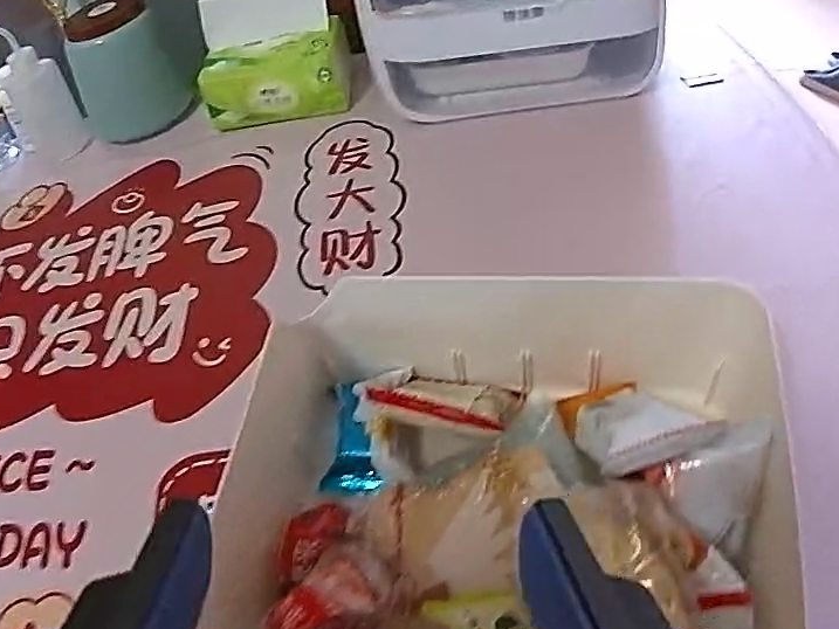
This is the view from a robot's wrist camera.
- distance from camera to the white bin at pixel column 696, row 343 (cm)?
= 34.2
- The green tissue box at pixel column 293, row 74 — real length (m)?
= 0.136
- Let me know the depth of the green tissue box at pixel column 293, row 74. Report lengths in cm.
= 60.5
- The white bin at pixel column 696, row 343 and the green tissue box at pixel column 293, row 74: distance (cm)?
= 42.2
